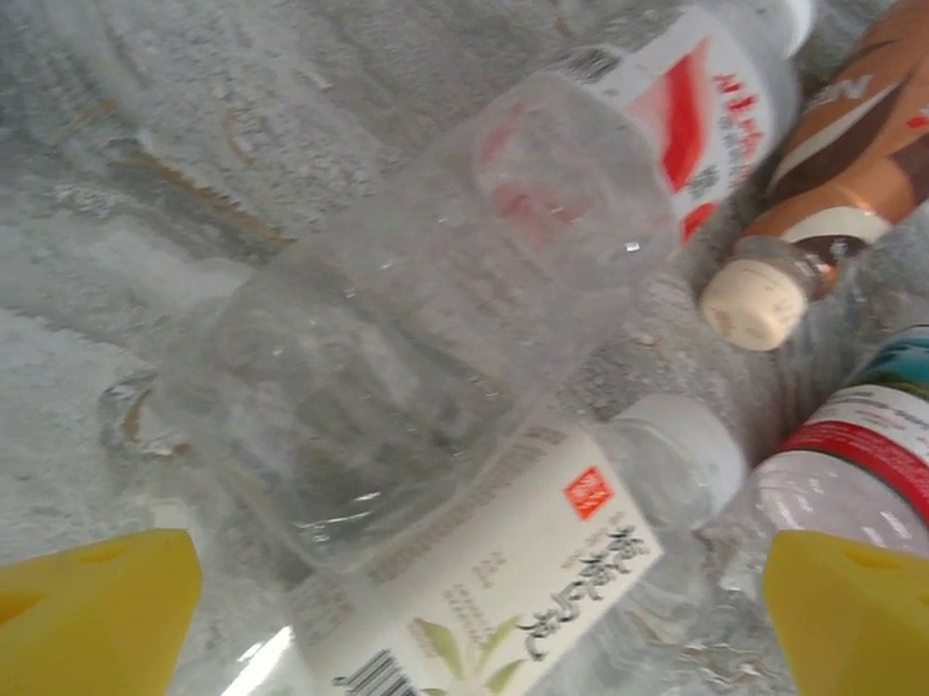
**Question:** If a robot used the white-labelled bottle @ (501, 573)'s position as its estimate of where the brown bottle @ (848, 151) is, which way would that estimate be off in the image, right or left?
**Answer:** left

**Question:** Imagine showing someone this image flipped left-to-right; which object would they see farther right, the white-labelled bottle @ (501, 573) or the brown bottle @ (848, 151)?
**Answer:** the white-labelled bottle

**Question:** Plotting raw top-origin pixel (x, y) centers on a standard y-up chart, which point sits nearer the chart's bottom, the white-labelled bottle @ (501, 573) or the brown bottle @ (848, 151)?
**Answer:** the brown bottle

